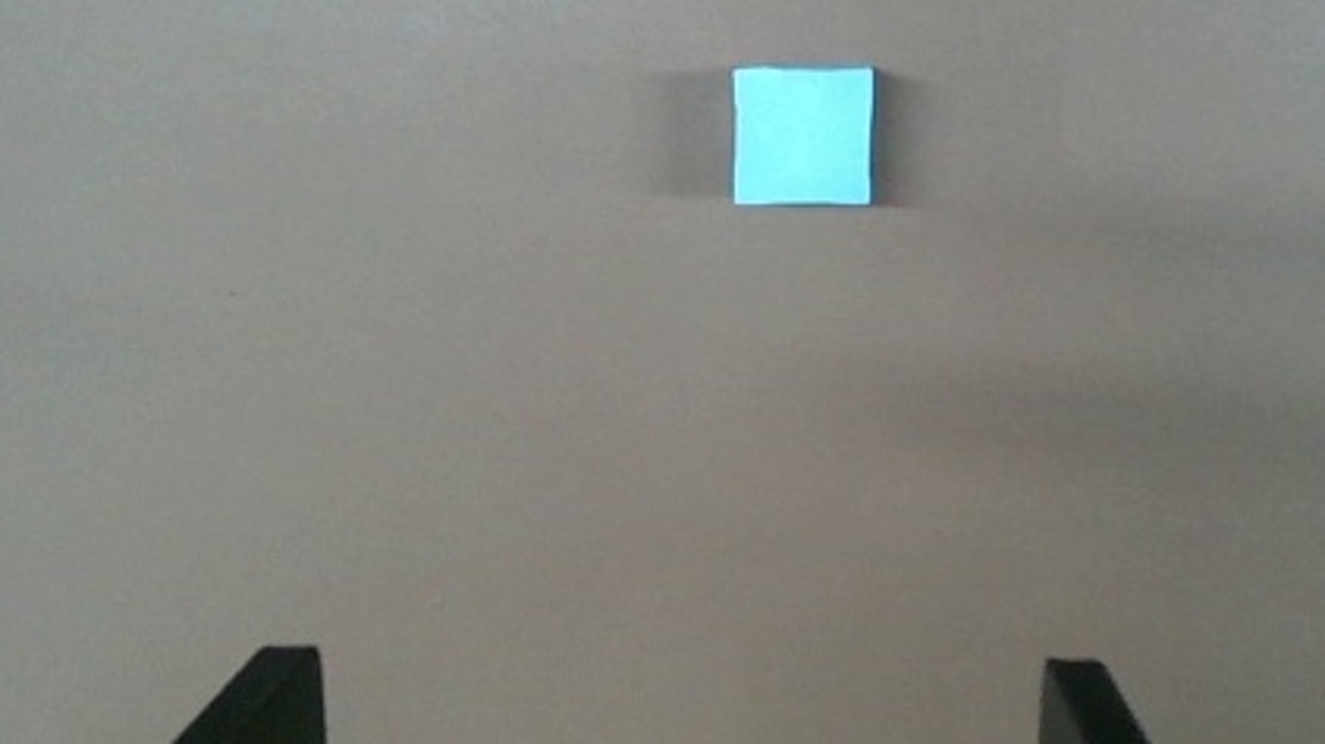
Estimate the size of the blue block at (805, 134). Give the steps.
True size ≈ 5.9 cm
Edge pixels: (805, 67), (805, 202)
Size in pixels = 202 − 67 = 135 px
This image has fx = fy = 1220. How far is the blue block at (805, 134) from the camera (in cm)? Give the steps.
Depth = focal length × true size ÷ size in pixels = 1220 × 5.9 ÷ 135 = 53.3 cm
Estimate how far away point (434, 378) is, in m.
0.614
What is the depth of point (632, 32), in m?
0.582
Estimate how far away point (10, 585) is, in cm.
64.4
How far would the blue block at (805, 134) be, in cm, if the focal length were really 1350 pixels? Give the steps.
Depth = focal length × true size ÷ size in pixels = 1350 × 5.9 ÷ 135 = 59.0 cm
